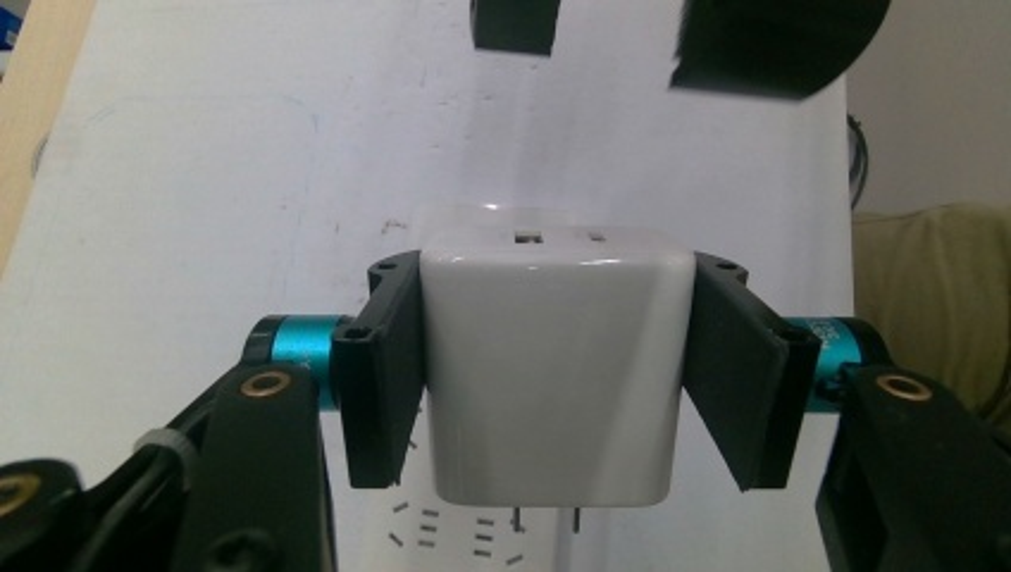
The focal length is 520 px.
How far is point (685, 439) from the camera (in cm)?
24.5
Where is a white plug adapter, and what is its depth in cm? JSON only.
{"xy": [559, 301], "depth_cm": 9.7}
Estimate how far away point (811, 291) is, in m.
0.255
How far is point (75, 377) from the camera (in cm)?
30.8
